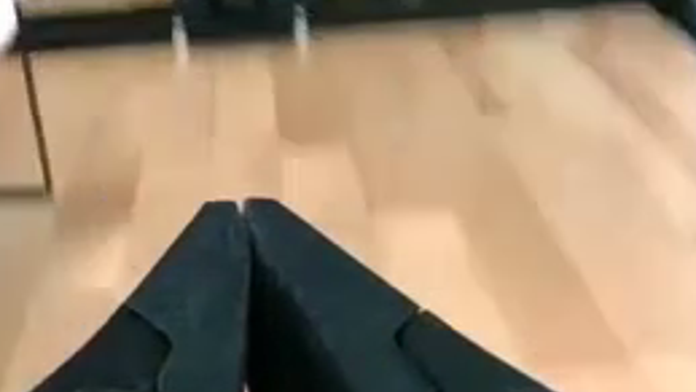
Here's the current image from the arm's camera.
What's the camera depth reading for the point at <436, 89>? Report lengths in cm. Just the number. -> 67.4
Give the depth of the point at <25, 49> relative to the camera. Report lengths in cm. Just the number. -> 76.4
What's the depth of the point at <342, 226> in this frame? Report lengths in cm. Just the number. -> 51.4
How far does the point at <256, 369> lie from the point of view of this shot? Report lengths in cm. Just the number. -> 9.0
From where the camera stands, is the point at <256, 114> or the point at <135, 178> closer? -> point at <135, 178>
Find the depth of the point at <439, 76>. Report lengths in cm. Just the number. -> 69.9
